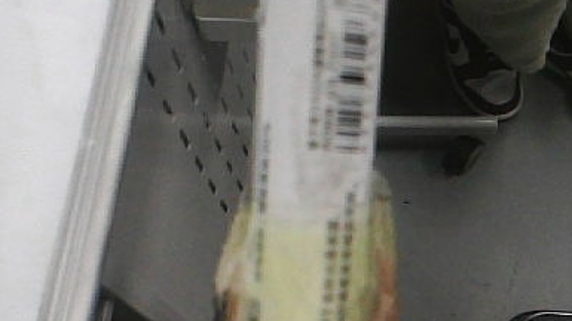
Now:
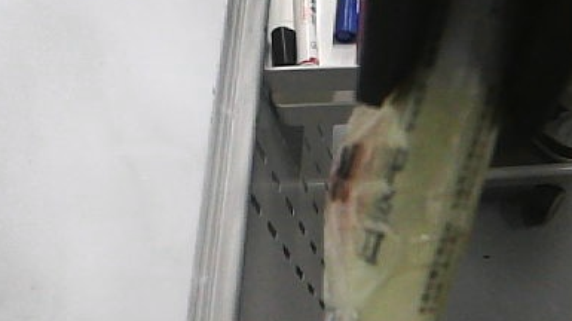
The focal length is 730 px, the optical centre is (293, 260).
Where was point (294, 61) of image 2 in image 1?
out of view
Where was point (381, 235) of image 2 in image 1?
moved
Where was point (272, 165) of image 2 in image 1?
[189, 77]
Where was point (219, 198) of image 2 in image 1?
[112, 72]
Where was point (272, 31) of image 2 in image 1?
out of view
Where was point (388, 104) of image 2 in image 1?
moved
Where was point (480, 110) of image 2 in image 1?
moved
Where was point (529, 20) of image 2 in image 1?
moved
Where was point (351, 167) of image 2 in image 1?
moved
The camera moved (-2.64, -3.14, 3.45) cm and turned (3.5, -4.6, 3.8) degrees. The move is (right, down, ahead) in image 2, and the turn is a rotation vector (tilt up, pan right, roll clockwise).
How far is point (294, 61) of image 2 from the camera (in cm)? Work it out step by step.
In image 1: out of view, so can't triangulate
Estimated depth: about 48.5 cm
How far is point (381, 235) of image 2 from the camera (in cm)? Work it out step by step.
In image 1: it moved, so can't triangulate
Estimated depth: about 11.1 cm
